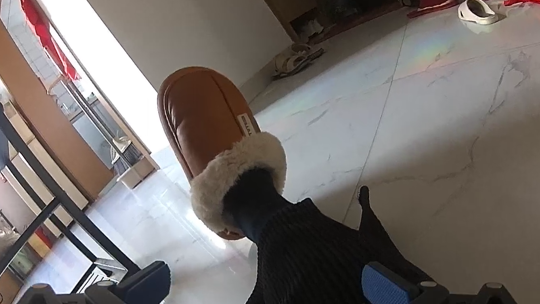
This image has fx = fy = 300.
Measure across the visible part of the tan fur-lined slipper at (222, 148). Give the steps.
Real size ≈ 12.2 cm
Endpoints: (180, 164), (267, 133)
Apparent size = √((267 − 180)² + (164 − 133)²) = 92 px
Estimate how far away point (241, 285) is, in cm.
40.1
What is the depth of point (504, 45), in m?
0.437
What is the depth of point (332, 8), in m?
2.060
